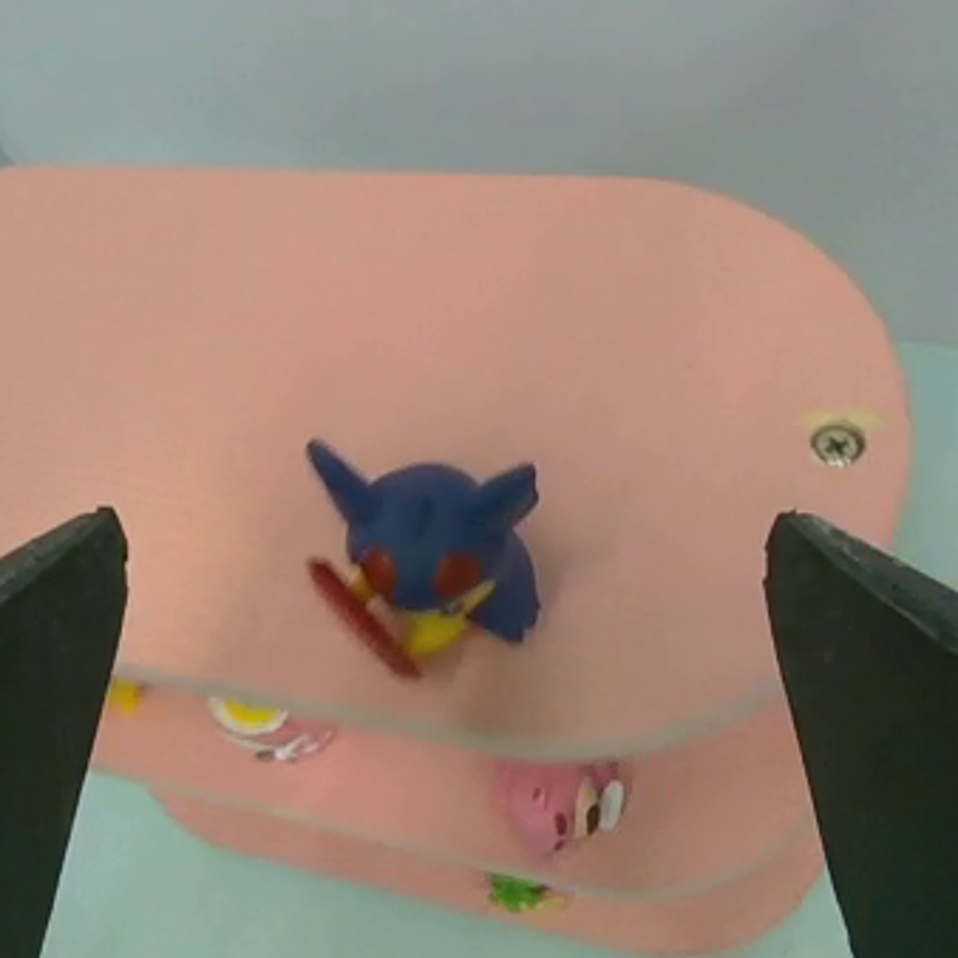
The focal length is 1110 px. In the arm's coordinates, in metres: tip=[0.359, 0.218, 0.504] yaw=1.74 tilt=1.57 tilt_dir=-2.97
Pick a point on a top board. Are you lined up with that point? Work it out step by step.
Top board: at (26, 347)
Where the gripper would land, going straight down: (584, 833)
Gap right in the image ~ -0.174 m
Gap up in the image ~ 0.169 m
Image right, in the arm's axes = (cos(yaw), sin(yaw)) = (cos(1.74), sin(1.74)) = (-0.168, 0.986)
Image up, in the arm's axes = (-sin(yaw), cos(yaw)) = (-0.986, -0.168)
Move = gap right * image right + gap up * image up = -0.174 * (-0.168, 0.986) + 0.169 * (-0.986, -0.168) = (-0.137, -0.200) m
Goal = tip + move = (0.359, 0.218) + (-0.137, -0.200) = (0.222, 0.018) m
Distance to move = sqrt((-0.137)**2 + (-0.200)**2) = 0.242 m
Lined up (within 0.02 m)? 0.242 >= 0.02, so no
